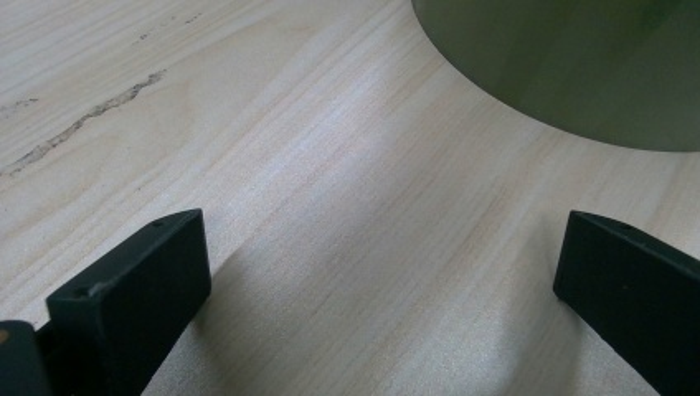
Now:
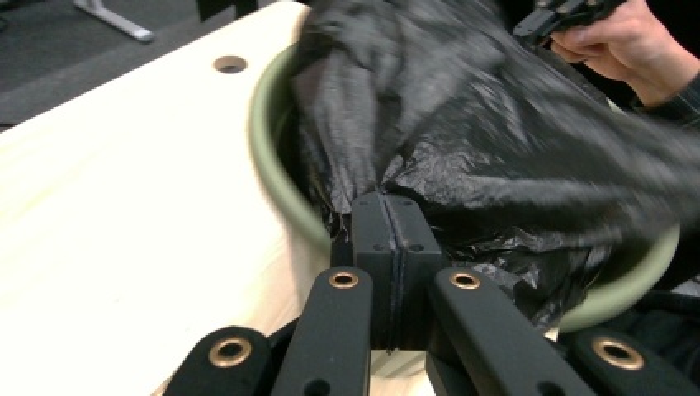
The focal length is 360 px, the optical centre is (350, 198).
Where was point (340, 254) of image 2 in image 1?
on the gripper
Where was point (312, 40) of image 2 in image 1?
out of view
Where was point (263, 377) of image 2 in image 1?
on the gripper
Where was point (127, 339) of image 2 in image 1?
[83, 21]
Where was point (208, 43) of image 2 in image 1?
out of view
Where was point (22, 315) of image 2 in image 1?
out of view
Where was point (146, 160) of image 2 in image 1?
out of view
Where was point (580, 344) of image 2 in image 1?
on the gripper
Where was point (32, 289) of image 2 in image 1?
out of view
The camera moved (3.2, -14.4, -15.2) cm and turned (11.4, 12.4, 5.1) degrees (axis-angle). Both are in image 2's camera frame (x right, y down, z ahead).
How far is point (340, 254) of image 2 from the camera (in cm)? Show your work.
Same point in image 1: it moves with the camera, so can't triangulate
Depth ≈ 9.2 cm
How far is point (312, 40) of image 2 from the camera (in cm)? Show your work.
Same point in image 1: out of view, so can't triangulate
Depth ≈ 18.9 cm
